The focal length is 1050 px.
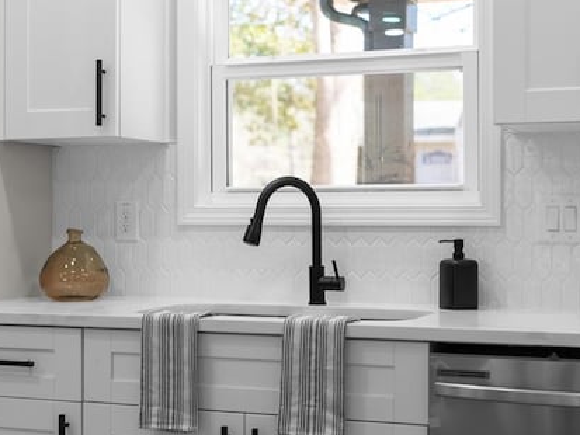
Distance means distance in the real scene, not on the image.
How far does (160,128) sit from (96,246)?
461mm

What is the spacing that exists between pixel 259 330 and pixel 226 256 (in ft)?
2.46

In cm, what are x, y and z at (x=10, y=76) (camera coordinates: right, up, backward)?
(-85, 43, -317)

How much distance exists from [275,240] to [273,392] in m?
0.77

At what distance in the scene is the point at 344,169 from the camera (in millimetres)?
3262

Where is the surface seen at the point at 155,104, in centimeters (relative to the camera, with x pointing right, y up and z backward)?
(-42, 35, -325)

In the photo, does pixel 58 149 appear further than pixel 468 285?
Yes

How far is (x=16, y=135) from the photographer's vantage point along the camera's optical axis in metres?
3.16

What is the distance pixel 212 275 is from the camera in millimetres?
3286

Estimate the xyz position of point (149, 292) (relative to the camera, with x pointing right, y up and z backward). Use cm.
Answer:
(-45, -24, -335)

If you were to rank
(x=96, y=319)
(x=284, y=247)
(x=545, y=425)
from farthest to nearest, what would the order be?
1. (x=284, y=247)
2. (x=96, y=319)
3. (x=545, y=425)

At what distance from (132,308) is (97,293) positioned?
0.95 ft

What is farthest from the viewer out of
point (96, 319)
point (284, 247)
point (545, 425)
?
point (284, 247)

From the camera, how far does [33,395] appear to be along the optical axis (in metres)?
2.75

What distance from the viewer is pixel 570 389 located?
2287 millimetres

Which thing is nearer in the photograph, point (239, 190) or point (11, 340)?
point (11, 340)

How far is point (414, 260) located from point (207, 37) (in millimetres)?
986

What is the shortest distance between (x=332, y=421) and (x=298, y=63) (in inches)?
50.6

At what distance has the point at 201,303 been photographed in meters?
3.18

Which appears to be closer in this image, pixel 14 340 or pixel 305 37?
pixel 14 340

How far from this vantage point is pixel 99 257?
3211mm

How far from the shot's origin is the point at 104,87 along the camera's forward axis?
3048 mm

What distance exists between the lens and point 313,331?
2454mm
